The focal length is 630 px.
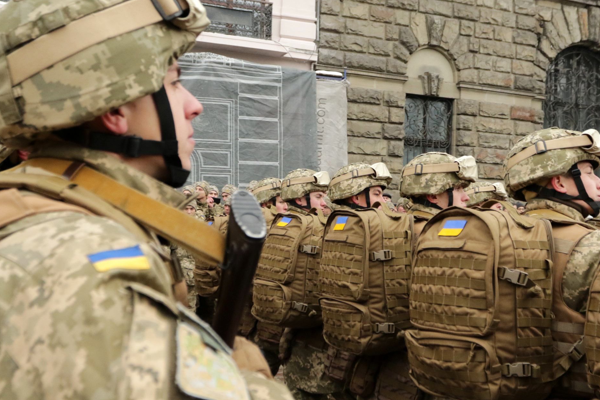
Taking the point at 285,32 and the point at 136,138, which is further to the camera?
the point at 285,32

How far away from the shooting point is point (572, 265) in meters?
2.89

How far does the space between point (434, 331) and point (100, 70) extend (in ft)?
7.39

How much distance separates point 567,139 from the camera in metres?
3.46

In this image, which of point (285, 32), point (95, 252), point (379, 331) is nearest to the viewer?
point (95, 252)

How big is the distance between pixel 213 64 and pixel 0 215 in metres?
11.8

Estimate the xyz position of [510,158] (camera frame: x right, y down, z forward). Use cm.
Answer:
(125, -25, 373)

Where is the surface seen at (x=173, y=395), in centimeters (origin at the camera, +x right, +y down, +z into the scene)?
(-19, 30, 97)

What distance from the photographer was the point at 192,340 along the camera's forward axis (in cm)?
106

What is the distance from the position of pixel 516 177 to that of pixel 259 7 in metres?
10.7

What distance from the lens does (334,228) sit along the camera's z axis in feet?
15.8

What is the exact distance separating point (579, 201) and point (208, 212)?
8.30 meters

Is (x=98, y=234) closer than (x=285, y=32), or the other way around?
(x=98, y=234)

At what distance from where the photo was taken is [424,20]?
1415 cm

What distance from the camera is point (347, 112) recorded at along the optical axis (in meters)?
13.4

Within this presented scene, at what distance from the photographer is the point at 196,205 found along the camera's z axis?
1029 cm

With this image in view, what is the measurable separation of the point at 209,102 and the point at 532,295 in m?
10.3

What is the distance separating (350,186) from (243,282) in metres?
4.48

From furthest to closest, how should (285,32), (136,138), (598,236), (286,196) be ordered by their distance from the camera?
(285,32) → (286,196) → (598,236) → (136,138)

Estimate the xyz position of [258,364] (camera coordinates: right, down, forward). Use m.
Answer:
(-0.09, 0.37, 1.43)

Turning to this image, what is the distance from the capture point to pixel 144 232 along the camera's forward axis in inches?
54.2

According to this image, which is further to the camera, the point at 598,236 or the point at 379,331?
the point at 379,331

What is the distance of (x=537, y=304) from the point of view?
287cm
